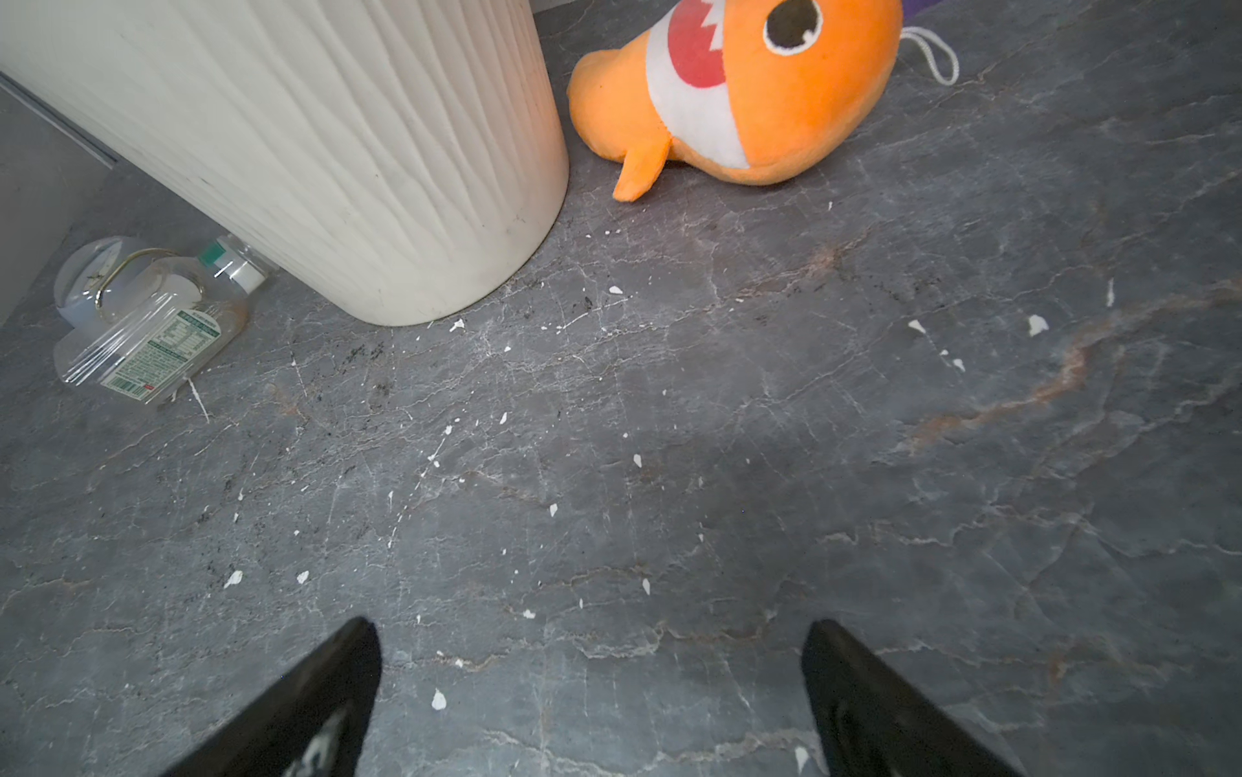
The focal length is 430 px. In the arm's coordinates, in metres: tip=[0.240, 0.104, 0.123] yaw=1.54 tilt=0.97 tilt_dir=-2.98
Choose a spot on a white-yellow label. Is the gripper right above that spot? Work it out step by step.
White-yellow label: pixel (183, 338)
Going straight down, the gripper lands at: (658, 633)
Error right in the image ≈ -0.342 m
Error up in the image ≈ 0.186 m
Image right, in the arm's axes = (cos(yaw), sin(yaw)) = (cos(1.54), sin(1.54)) = (0.031, 1.000)
Image up, in the arm's axes = (-sin(yaw), cos(yaw)) = (-1.000, 0.031)
Move = error right · image right + error up · image up = -0.342 · (0.031, 1.000) + 0.186 · (-1.000, 0.031) = (-0.197, -0.336) m
New position = tip + move = (0.240, 0.104) + (-0.197, -0.336) = (0.043, -0.232) m
Distance to move = √((-0.197)² + (-0.336)²) = 0.389 m
Lined up (within 0.02 m)? 0.389 ≥ 0.02, so no
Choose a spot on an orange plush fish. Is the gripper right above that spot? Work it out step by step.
Orange plush fish: pixel (744, 87)
Going straight down, the gripper lands at: (658, 633)
Error right in the image ≈ 0.067 m
Error up in the image ≈ 0.215 m
Image right, in the arm's axes = (cos(yaw), sin(yaw)) = (cos(1.54), sin(1.54)) = (0.031, 1.000)
Image up, in the arm's axes = (-sin(yaw), cos(yaw)) = (-1.000, 0.031)
Move = error right · image right + error up · image up = 0.067 · (0.031, 1.000) + 0.215 · (-1.000, 0.031) = (-0.213, 0.074) m
New position = tip + move = (0.240, 0.104) + (-0.213, 0.074) = (0.027, 0.178) m
Distance to move = √((-0.213)² + 0.074²) = 0.225 m
Lined up (within 0.02 m)? 0.225 ≥ 0.02, so no
